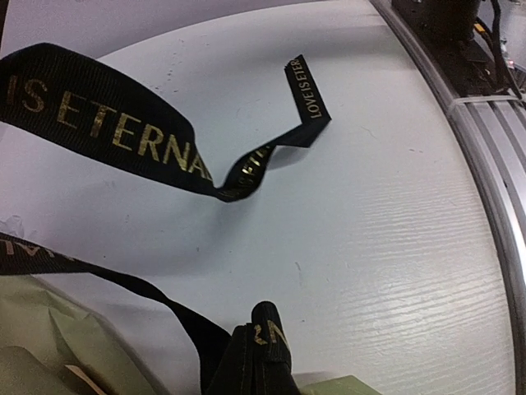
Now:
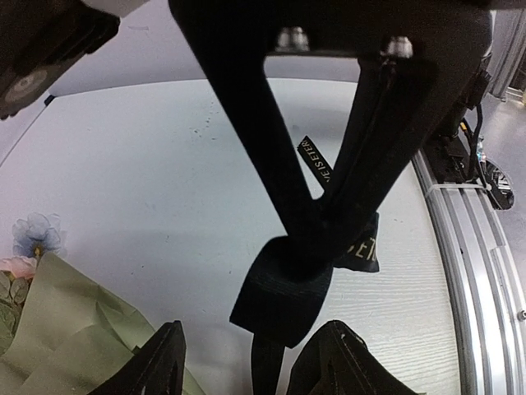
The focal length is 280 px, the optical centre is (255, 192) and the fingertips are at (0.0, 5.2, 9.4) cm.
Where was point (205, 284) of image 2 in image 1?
[171, 267]
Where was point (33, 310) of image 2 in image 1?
out of view
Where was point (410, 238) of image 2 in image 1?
[435, 172]
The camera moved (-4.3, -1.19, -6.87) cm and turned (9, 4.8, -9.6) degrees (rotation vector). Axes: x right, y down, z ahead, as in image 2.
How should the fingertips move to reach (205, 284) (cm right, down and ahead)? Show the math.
Match in image 1: (171, 267)
Lens distortion: small
Corrected for the turn = (171, 267) rotated by (-9, -4.8, 9.6) degrees = (123, 301)
Parallax in x = 123 - 205 = -82 px
Pixels from centre = 123 - 255 = -132 px
Depth = (focal length × move right - pixels from centre × move ahead) / parallax = (280 × (-4.3) - (-132) × (-6.87)) / (-82) = (-1204 - 906.84) / (-82) = -2110.84 / (-82) = 25.7 cm
Right of the camera ≈ -4.8 cm
Down from the camera ≈ 8.8 cm
From the fingertips = (right, down, depth) - fingertips = (-4.8, 8.8, 25.7) - (0.0, 5.2, 9.4) = (-4.8, 3.6, 16.3) cm
Between the fingers? no
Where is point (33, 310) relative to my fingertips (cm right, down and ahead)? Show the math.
Match in image 1: out of view, so can't triangulate
Depth ≈ 16.2 cm
Right of the camera ≈ -18.0 cm
Down from the camera ≈ 9.5 cm
From the fingertips = (right, down, depth) - fingertips = (-18.0, 9.5, 16.2) - (0.0, 5.2, 9.4) = (-18.0, 4.3, 6.8) cm
Between the fingers? no
